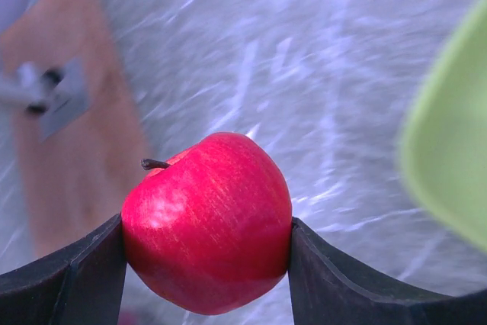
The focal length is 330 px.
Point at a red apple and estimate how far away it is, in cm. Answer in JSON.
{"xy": [207, 221], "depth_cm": 11.5}
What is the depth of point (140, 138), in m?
0.434
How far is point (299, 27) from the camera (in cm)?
38.8
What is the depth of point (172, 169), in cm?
12.7
